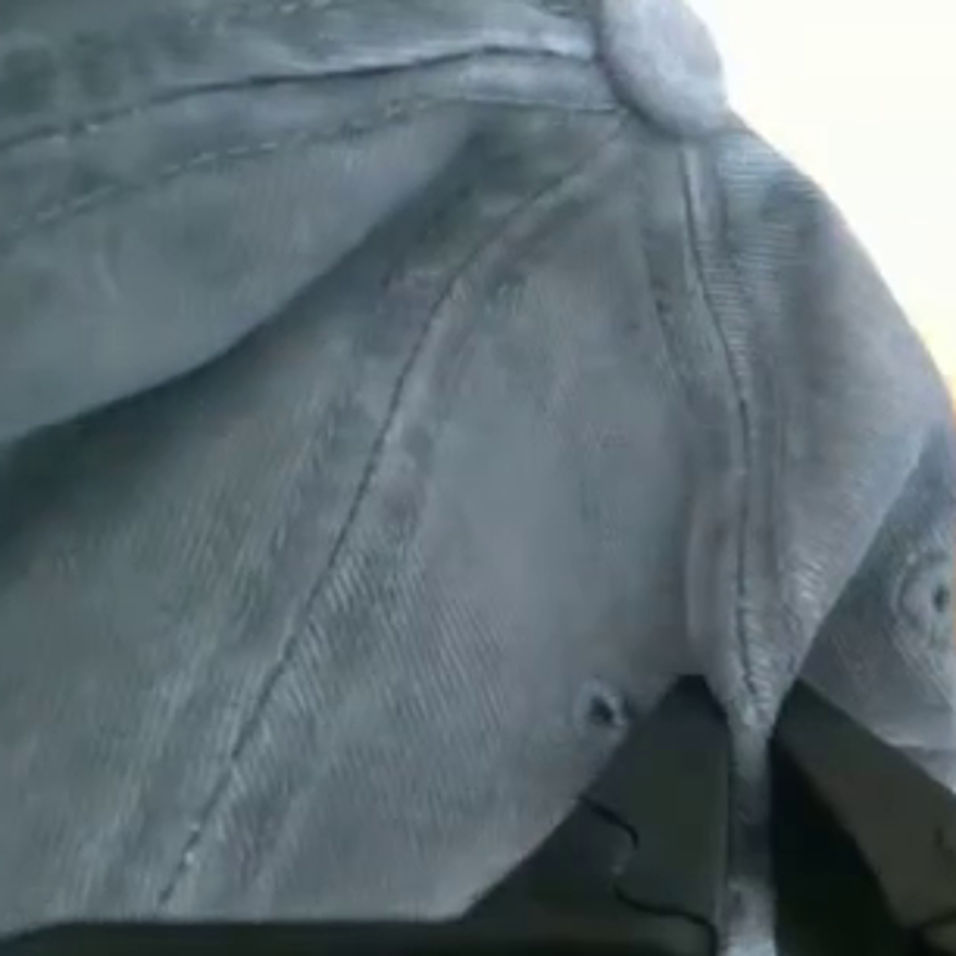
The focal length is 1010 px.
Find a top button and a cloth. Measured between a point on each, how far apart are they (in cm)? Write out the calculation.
Top button: at (660, 48), depth: about 11.4 cm
Cloth: at (292, 398), depth: about 11.9 cm
Offset across the image: about 5.9 cm
Depth offset = 11.9 - 11.4 = 0.5 cm
Distance = sqrt(offset across the image^2 + depth offset^2) = sqrt(5.9^2 + 0.5^2) = 5.9 cm
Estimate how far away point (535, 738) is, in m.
0.13
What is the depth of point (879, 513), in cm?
11.2
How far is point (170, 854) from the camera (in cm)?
12.5
